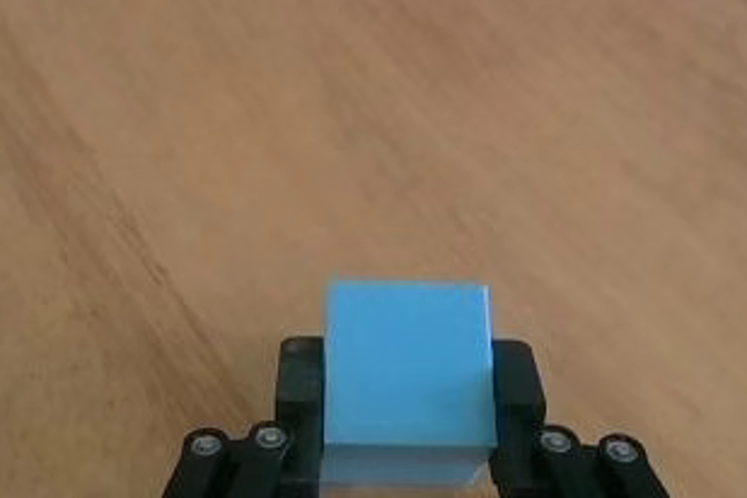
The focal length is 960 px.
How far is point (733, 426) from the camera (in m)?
0.20
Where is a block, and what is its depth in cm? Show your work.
Pixel: (412, 342)
Opposite edges: (407, 485), (411, 284)
Size in the image = sqrt((411 - 407)**2 + (485 - 284)**2) = 201 px
True size ~ 3.6 cm
Depth = focal length * true size / size in the image = 960 * 3.6 / 201 = 17.2 cm
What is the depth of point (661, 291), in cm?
21.1
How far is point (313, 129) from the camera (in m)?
0.23
